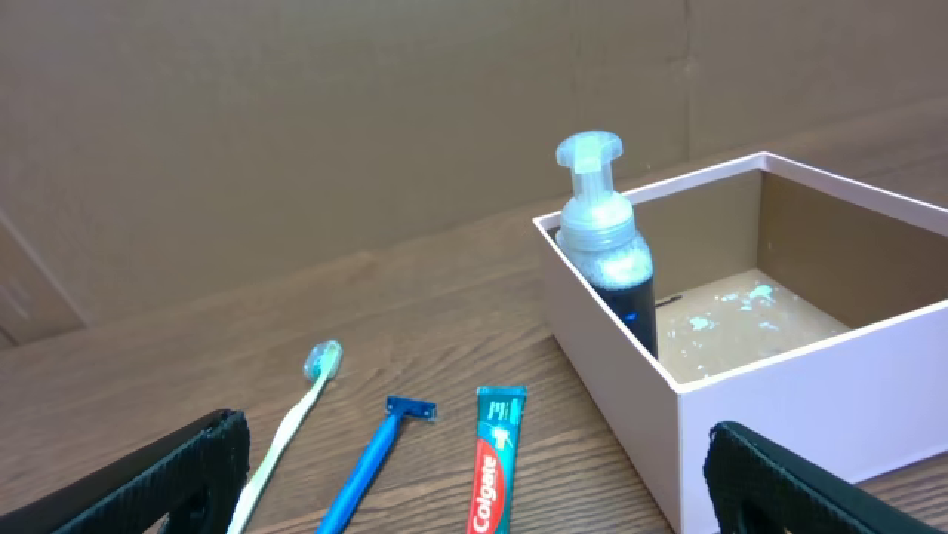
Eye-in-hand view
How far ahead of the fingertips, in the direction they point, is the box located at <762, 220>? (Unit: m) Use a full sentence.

Ignoring sideways offset, the box located at <762, 220> is ahead of the fingertips along the tool axis by 0.289m.

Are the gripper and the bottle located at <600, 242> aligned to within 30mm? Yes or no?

no

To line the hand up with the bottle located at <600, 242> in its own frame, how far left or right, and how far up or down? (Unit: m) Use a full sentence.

In the gripper's own frame, pointing the fingers straight at the bottle located at <600, 242> calls for a shift of 0.070m to the right and 0.034m down.

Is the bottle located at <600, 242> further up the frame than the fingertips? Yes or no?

Yes.

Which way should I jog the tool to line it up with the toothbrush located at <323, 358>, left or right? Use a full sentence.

For alignment with the toothbrush located at <323, 358>, the direction of travel is left.

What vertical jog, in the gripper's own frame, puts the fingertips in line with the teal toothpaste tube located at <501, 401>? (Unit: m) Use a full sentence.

In the tool frame, the vertical correction needed to align with the teal toothpaste tube located at <501, 401> is 0.155m down.

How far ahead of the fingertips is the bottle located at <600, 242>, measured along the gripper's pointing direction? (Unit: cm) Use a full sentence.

Only counting the approach direction, the bottle located at <600, 242> is forward of the fingertip plane by 17.9cm.

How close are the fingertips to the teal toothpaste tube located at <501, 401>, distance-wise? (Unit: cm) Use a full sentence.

The gap from the gripper tips to the teal toothpaste tube located at <501, 401> is around 24.4cm.

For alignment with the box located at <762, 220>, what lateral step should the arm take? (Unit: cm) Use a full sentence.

Lining my fingers up with the box located at <762, 220> takes a sideways move of 22.8cm to the right.

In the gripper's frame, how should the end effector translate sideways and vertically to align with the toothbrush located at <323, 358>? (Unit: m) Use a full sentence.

Aligning the claw with the toothbrush located at <323, 358> in the gripper frame takes 0.132m to the left and 0.180m down.

